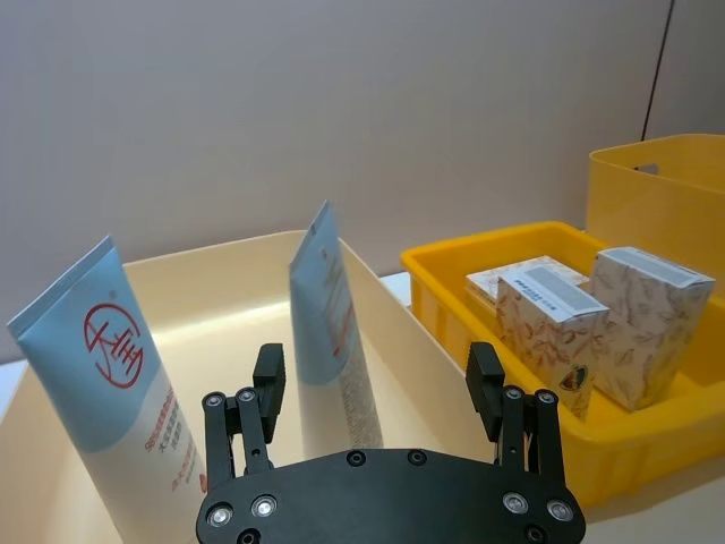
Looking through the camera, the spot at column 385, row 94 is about 432 millimeters away.
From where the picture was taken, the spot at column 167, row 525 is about 208 millimeters away.
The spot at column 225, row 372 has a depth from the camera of 384 millimeters.
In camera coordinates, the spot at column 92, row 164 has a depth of 373 millimeters.
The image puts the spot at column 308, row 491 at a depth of 124 millimeters.
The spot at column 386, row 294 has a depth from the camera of 339 millimeters.
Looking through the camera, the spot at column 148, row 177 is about 393 millimeters away.
